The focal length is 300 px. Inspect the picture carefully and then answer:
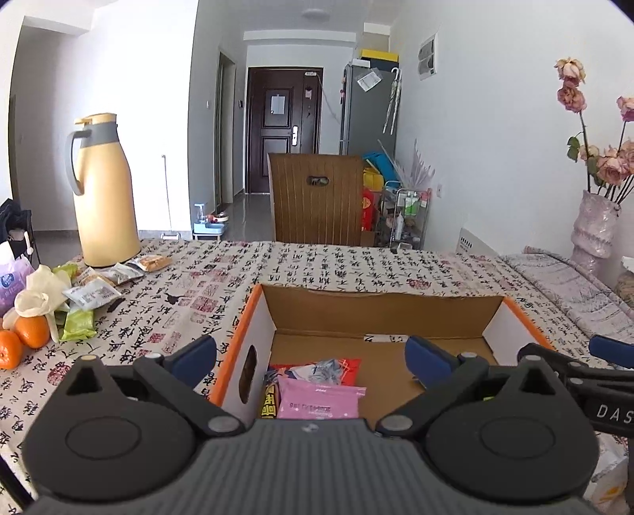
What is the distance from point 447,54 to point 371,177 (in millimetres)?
1323

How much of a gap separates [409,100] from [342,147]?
2.901 feet

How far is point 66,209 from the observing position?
2504 mm

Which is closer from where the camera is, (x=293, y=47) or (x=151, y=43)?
(x=151, y=43)

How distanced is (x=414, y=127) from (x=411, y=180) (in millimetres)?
466

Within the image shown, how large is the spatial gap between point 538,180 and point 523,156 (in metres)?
0.146

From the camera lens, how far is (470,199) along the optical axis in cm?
139.0

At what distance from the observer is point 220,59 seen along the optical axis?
9.150ft

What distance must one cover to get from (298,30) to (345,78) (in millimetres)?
1768

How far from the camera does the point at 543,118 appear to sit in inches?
29.57

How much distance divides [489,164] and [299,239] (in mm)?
985

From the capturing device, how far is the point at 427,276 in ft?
1.772

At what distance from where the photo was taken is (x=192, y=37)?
6.213 ft

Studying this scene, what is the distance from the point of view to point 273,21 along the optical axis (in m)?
3.019

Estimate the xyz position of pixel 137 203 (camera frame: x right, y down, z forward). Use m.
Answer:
(-1.718, -0.608, 2.513)

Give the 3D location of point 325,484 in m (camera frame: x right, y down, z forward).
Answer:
(0.002, 0.038, 0.042)

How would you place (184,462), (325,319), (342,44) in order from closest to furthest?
(184,462) → (325,319) → (342,44)

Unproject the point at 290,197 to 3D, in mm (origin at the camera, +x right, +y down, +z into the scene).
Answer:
(-83, -260, 1111)

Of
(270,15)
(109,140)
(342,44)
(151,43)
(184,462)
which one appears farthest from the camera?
(342,44)

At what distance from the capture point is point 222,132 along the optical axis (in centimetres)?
348.2

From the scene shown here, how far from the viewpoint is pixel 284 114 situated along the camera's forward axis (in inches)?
164.23

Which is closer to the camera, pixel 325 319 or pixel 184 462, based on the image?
pixel 184 462

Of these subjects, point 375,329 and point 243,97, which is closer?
point 375,329
